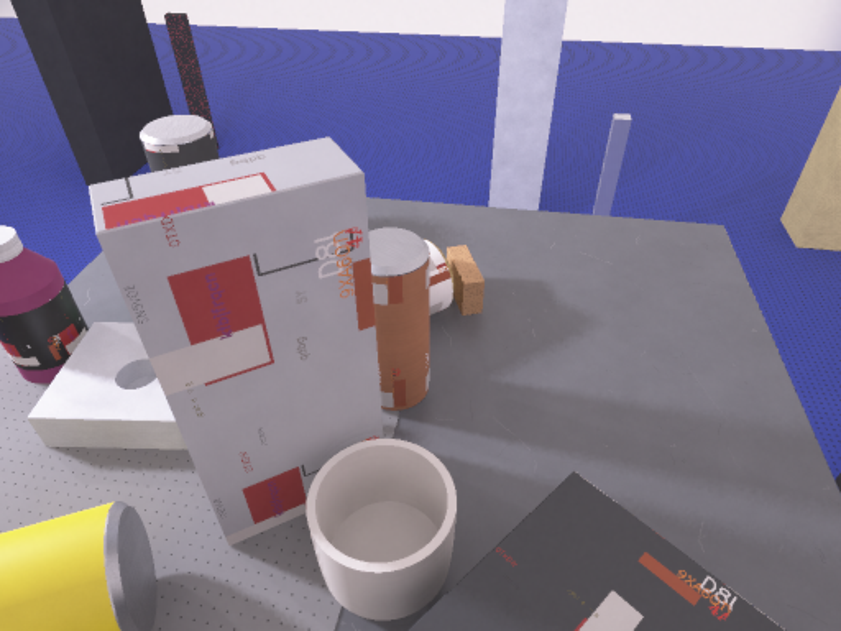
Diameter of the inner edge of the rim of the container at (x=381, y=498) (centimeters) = 7 cm
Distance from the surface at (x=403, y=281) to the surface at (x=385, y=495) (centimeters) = 14 cm
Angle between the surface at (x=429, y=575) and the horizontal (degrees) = 89°
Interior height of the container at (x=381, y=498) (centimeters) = 6 cm
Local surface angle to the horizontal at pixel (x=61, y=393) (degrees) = 0°
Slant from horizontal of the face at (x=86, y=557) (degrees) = 14°
